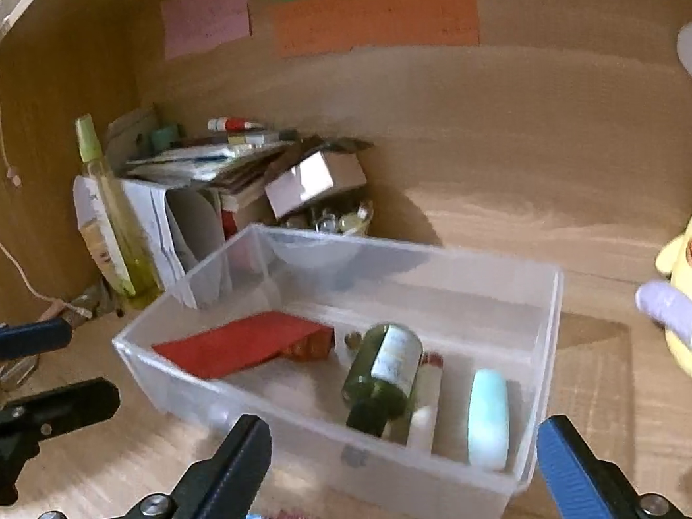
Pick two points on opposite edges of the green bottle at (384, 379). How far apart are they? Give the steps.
Physical span ≈ 3.8 cm
Opposite edges: (351, 367), (411, 389)
Span in the image = √((411 − 351)² + (389 − 367)²) = 64 px
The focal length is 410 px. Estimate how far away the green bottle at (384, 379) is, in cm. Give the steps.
Depth = focal length × physical span ÷ span in the image = 410 × 3.8 ÷ 64 = 24.3 cm
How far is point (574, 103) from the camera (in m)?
0.282
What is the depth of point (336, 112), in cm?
36.4
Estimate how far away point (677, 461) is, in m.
0.206
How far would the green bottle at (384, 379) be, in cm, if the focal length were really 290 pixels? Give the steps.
Depth = focal length × physical span ÷ span in the image = 290 × 3.8 ÷ 64 = 17.2 cm
